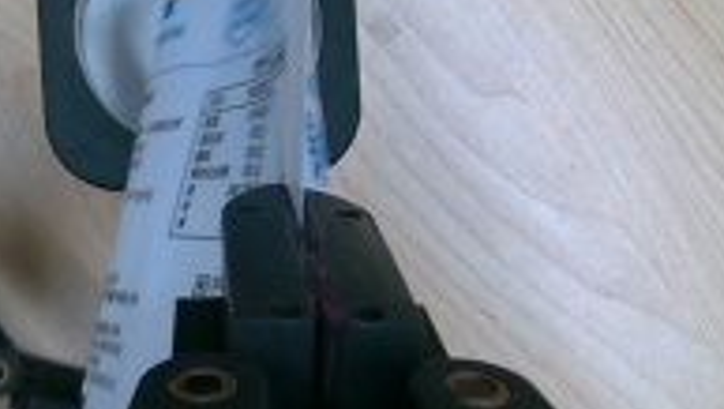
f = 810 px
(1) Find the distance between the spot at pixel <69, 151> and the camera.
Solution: ~0.177 metres
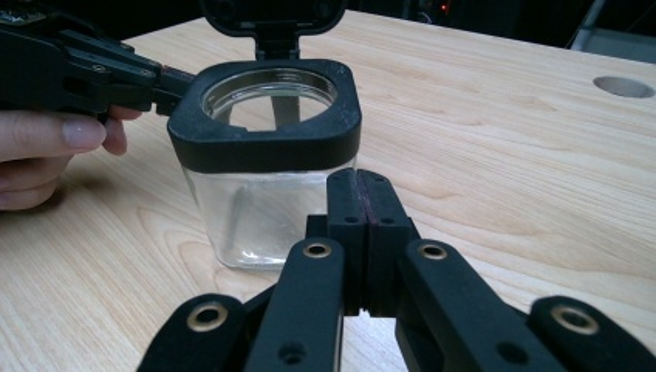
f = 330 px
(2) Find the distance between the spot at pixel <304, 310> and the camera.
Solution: ~0.055 metres
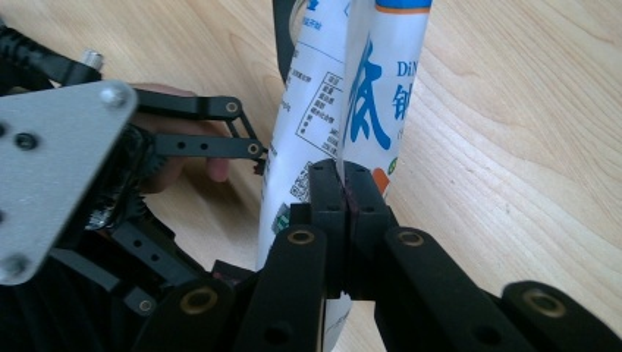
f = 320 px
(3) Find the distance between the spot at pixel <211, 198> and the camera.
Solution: ~0.251 metres
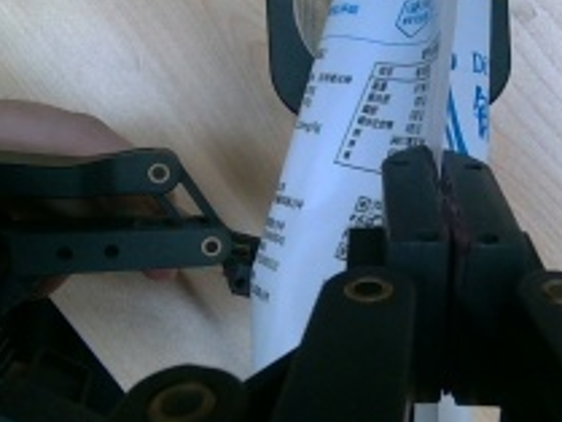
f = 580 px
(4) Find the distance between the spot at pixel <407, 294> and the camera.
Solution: ~0.069 metres
